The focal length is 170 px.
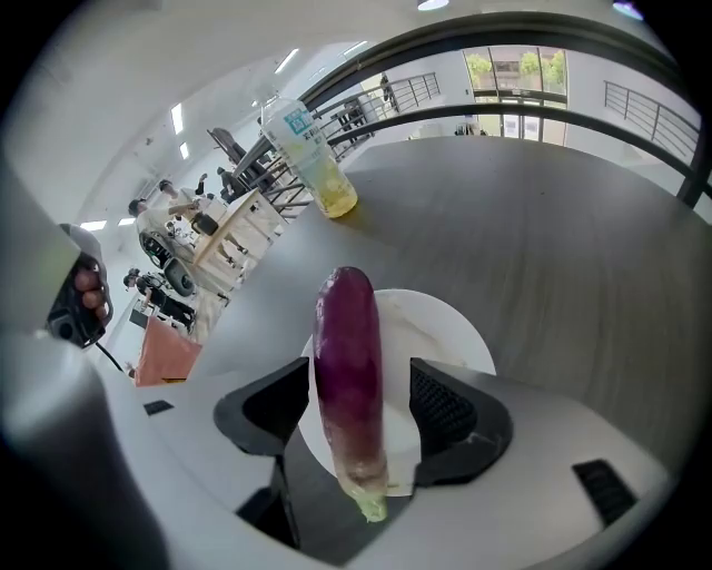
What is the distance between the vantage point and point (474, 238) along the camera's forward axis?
0.492 feet

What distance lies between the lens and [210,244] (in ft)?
3.355

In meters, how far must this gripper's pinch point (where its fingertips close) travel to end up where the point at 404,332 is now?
0.053

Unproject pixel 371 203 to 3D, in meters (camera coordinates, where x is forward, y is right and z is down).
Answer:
(0.258, 0.018, -0.124)

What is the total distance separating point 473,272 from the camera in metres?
0.135

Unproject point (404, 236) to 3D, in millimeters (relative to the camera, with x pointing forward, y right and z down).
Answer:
(191, 52, -51)

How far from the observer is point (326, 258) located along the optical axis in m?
0.230

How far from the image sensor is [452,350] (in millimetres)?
109

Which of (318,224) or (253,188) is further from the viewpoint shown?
(253,188)

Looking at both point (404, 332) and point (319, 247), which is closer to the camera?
point (404, 332)

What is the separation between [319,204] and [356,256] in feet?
0.406

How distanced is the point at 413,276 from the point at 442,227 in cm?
7.0

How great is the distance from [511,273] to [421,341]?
3.91 inches

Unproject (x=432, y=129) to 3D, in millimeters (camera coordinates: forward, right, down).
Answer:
(4382, 2481, -5150)

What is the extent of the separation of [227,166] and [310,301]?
7186 mm

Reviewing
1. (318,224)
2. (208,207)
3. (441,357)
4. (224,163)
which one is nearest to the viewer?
(441,357)

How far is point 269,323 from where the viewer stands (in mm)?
212

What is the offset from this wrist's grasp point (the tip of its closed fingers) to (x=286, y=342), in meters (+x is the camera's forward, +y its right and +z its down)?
(0.077, -0.079, 0.020)

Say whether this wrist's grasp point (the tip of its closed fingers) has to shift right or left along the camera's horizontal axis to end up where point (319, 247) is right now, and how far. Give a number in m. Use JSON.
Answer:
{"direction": "left", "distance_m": 0.053}

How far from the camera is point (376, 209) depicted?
0.241 m

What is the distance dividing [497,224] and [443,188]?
9.7cm

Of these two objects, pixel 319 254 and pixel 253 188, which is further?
pixel 253 188

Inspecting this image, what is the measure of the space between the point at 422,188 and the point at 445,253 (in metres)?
0.128

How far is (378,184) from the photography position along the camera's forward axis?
0.281 metres

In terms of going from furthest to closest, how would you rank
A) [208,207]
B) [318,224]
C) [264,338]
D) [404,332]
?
1. [208,207]
2. [318,224]
3. [264,338]
4. [404,332]

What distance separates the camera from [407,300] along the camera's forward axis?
5.44 inches

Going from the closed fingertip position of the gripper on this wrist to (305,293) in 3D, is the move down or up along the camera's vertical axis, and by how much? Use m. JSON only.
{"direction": "up", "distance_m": 0.036}
